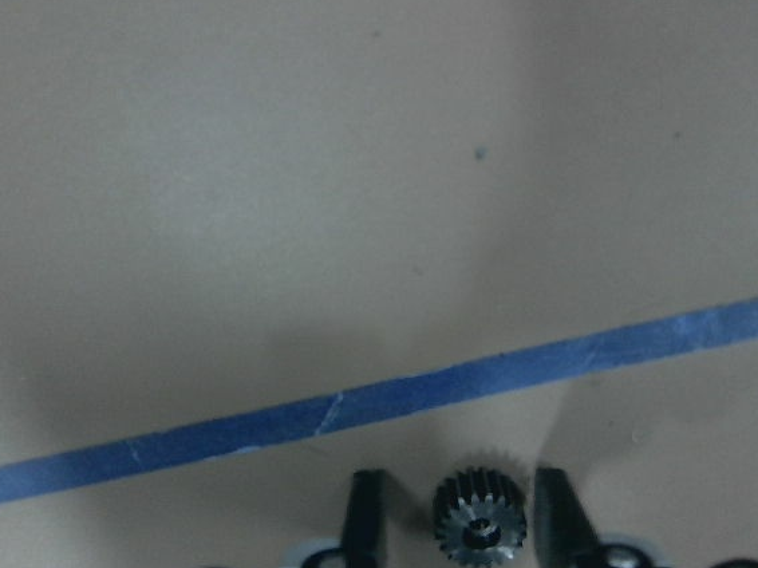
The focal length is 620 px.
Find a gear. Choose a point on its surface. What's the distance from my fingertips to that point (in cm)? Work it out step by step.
Where the fingertips would meet: pixel (458, 506), depth ≈ 16.0 cm
Gear: pixel (480, 521), depth ≈ 15.1 cm
Forward = object depth - fingertip depth = 15.1 - 16.0 = -0.9 cm
Right of the fingertips ≈ 0.4 cm
Down from the fingertips ≈ 0.0 cm
Total distance = sqrt(forward^2 + right^2 + down^2) = sqrt((-0.9)^2 + 0.4^2 + 0.0^2) = 1.0 cm
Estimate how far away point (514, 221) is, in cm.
13.5
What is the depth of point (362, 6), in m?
0.12
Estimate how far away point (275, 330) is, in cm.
14.1
